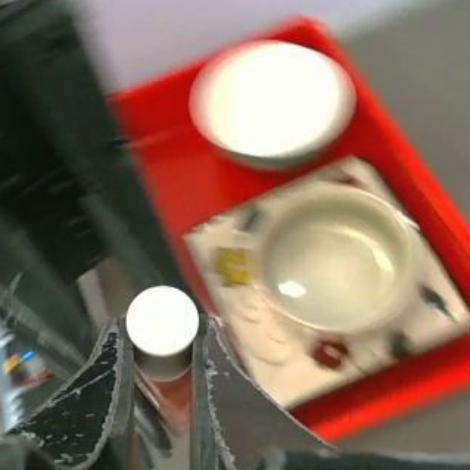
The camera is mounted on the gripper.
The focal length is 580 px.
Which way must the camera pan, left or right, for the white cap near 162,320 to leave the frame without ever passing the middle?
right
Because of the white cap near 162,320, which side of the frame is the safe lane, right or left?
right
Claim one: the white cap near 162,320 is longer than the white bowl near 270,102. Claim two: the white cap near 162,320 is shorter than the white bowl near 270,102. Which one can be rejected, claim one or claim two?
claim one
